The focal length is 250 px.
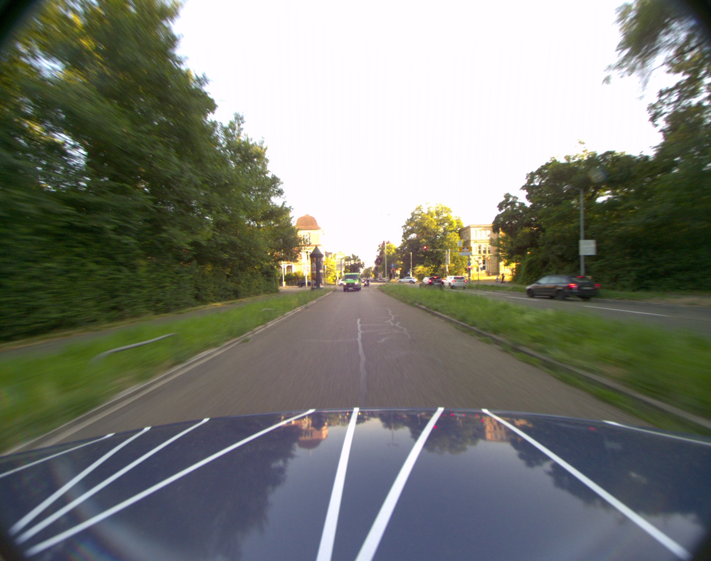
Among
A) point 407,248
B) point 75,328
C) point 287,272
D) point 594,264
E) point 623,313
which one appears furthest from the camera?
point 407,248

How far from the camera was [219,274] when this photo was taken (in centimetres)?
1562

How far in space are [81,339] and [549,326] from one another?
12.8 meters

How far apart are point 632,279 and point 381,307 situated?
17.7m

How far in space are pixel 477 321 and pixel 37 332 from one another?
12.0 meters

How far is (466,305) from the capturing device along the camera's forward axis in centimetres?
1051

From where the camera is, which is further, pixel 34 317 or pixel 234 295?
pixel 234 295

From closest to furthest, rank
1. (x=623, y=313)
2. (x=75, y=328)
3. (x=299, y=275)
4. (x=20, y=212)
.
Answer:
(x=20, y=212), (x=75, y=328), (x=623, y=313), (x=299, y=275)

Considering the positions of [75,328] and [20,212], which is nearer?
[20,212]

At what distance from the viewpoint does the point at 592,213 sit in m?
19.4

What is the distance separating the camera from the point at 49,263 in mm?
6826

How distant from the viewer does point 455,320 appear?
28.0ft

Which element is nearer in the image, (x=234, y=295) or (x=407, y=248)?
(x=234, y=295)

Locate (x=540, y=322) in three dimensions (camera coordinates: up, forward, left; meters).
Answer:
(-0.90, 5.74, -4.22)

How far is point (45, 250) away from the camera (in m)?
6.74

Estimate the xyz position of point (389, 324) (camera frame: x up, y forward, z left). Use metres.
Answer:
(-1.45, 8.75, -1.13)

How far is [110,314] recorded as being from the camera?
8.58 metres

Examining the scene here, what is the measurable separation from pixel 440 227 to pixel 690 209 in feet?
208

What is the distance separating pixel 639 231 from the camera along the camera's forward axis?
51.7 feet

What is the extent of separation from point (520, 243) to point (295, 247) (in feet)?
75.9

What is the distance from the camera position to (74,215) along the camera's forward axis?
7306 millimetres

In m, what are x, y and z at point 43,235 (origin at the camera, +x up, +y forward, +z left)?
(1.25, 6.52, 8.19)

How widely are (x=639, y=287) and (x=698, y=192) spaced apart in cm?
717
